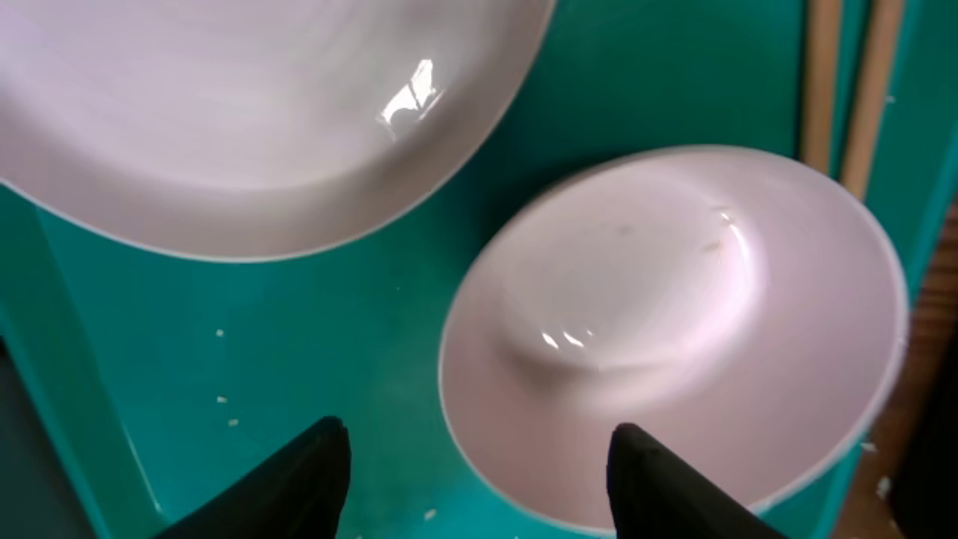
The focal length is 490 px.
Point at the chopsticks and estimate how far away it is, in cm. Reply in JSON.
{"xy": [821, 75], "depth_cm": 14.1}
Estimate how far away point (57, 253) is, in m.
0.167
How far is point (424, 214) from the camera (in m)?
0.161
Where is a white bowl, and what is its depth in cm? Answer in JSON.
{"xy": [674, 330], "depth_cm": 17.5}
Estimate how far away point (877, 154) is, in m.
0.149
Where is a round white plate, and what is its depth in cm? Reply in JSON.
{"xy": [256, 105], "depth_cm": 14.5}
